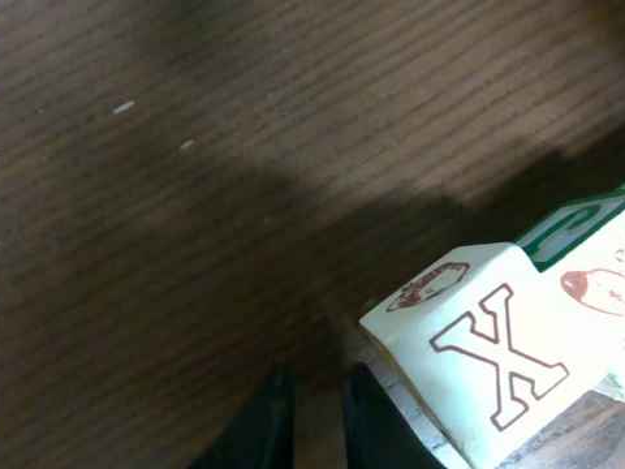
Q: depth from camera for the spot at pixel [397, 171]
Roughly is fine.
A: I'd say 11 centimeters.
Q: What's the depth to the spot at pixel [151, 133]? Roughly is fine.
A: It's about 10 centimeters away.
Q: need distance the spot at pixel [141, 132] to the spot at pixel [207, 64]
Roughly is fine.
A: Estimated: 2 centimeters.
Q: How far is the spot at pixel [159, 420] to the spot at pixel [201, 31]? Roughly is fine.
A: They're about 9 centimeters apart.
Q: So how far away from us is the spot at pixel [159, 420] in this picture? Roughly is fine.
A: 10 centimeters or so.
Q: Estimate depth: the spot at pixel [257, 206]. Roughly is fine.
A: Around 10 centimeters.
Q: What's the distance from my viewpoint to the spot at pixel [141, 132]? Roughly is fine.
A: 10 centimeters.
